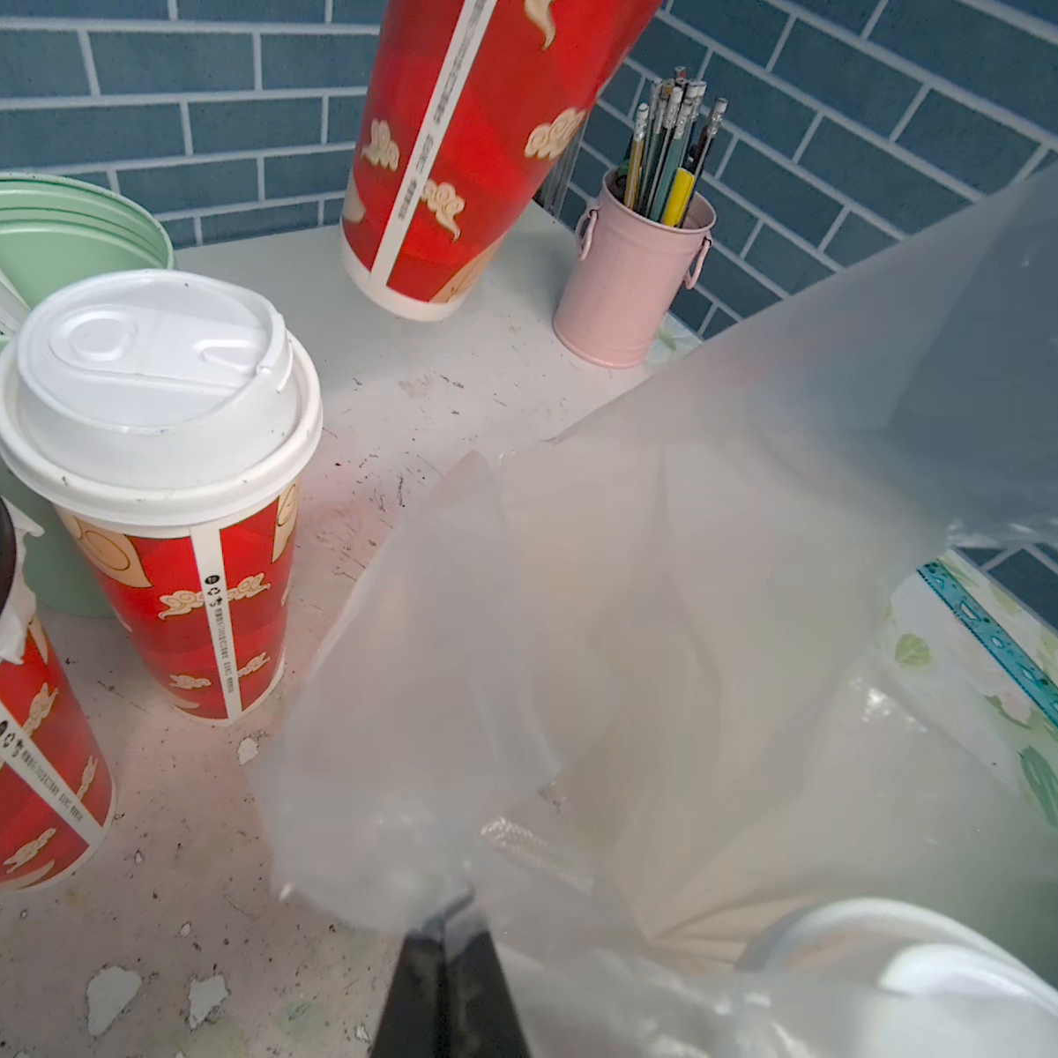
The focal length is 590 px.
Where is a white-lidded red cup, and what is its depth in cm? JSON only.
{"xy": [156, 409], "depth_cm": 15.0}
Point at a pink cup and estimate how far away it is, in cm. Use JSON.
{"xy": [637, 258], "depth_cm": 46.0}
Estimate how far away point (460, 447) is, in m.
0.430
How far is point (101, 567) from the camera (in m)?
0.186
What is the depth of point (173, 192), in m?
0.504
